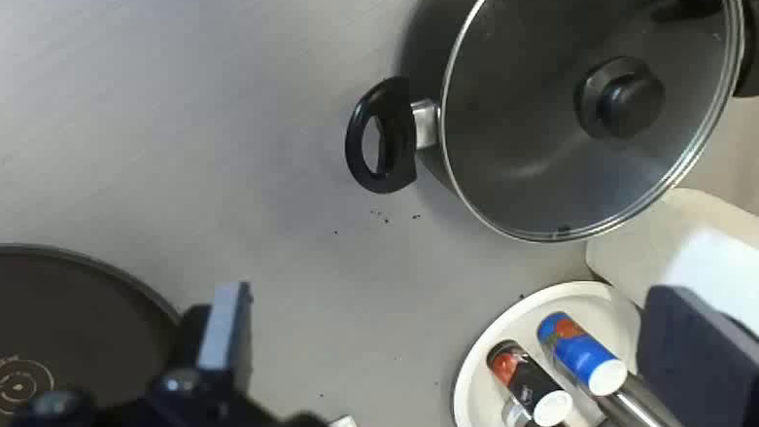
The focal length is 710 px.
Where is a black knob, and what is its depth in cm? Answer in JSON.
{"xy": [621, 97], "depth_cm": 48.8}
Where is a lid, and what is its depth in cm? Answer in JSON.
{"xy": [591, 70], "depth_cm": 51.0}
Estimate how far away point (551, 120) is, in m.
0.57
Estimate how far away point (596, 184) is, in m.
0.61
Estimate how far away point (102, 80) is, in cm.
52.7
